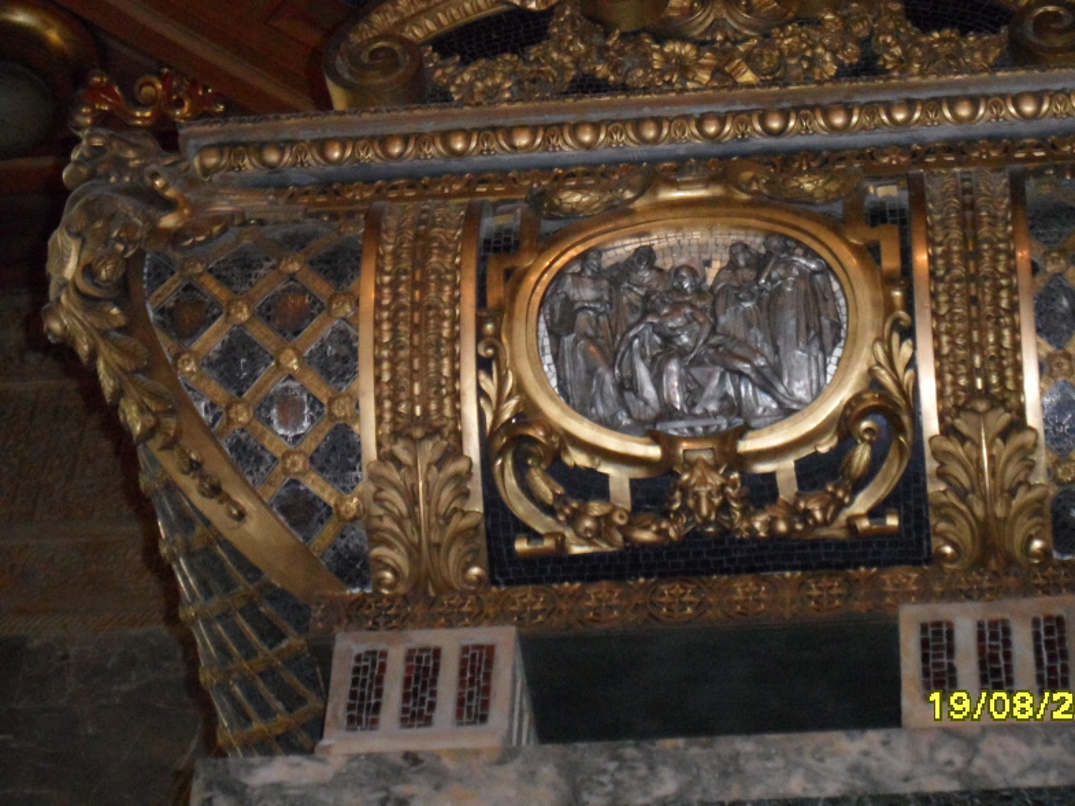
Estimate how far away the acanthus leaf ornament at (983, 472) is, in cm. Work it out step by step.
Edge pixels: (983, 397), (983, 567)
Physical size ≈ 27.3 cm
Apparent size = 567 − 397 = 170 px
Focal length ≈ 3240 px
Distance from the camera = focal length × physical size ÷ apparent size = 3240 × 27.3 ÷ 170 = 520.3 cm
